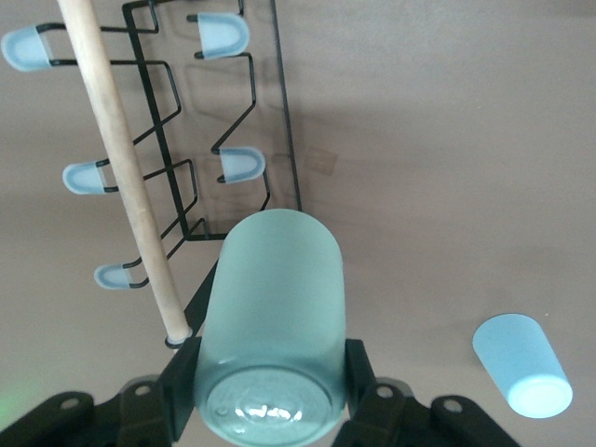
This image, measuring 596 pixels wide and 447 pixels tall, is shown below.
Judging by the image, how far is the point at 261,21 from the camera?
308 mm

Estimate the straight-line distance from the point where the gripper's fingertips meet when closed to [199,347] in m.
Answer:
0.035

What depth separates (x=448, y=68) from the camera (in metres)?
0.308

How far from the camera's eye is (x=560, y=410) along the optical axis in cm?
34.2

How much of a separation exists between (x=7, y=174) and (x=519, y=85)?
52.4cm

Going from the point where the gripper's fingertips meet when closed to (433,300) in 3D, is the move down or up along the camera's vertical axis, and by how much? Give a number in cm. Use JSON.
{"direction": "down", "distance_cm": 2.5}

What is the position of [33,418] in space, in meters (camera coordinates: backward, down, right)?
(-0.100, 0.054, -0.074)

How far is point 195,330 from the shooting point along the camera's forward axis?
0.817 ft

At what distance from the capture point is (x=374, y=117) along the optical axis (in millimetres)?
331

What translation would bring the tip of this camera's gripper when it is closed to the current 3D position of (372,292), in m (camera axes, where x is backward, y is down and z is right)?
(-0.244, 0.017, 0.093)

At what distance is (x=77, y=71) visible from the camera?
343 millimetres

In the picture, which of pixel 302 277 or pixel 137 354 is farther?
pixel 137 354

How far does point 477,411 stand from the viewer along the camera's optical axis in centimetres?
10.3

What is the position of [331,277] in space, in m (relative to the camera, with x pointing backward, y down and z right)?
(-0.161, 0.024, 0.014)

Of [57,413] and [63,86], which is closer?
[57,413]

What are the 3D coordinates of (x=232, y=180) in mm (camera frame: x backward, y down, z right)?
(-215, -27, -40)

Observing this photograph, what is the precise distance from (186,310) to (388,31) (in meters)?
0.278

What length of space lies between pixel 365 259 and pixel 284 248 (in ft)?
0.798

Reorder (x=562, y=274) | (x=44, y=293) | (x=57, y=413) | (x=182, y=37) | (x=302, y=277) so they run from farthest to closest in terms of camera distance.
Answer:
(x=44, y=293) → (x=562, y=274) → (x=182, y=37) → (x=302, y=277) → (x=57, y=413)

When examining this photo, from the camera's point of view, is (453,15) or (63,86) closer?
(453,15)

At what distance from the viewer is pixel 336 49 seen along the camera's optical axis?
31.1 cm

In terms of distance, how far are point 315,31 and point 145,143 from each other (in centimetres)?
19.7

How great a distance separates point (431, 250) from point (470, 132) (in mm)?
123

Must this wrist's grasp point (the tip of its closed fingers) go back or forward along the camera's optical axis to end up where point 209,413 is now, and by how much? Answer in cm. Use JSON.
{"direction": "back", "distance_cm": 3.8}

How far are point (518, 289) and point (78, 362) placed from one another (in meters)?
0.579

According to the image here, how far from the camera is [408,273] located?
39.3 centimetres

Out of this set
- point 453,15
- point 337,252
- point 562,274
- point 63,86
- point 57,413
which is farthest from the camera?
point 562,274
